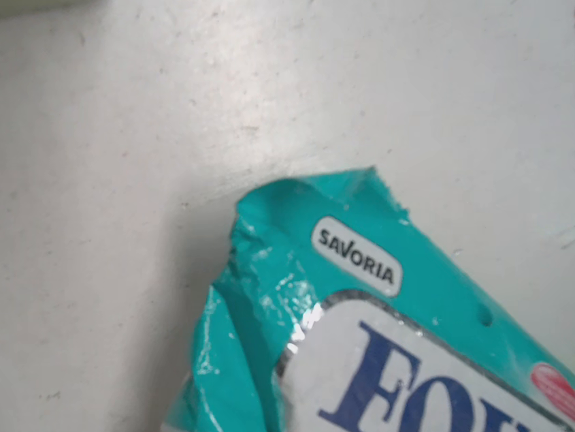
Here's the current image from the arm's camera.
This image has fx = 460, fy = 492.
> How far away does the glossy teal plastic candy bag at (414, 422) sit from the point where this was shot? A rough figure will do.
0.10 m
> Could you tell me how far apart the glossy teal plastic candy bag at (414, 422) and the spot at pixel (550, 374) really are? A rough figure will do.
0.04 m
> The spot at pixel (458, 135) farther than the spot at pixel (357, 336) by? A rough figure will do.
0.04 m
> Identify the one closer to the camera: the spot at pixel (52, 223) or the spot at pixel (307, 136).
the spot at pixel (52, 223)
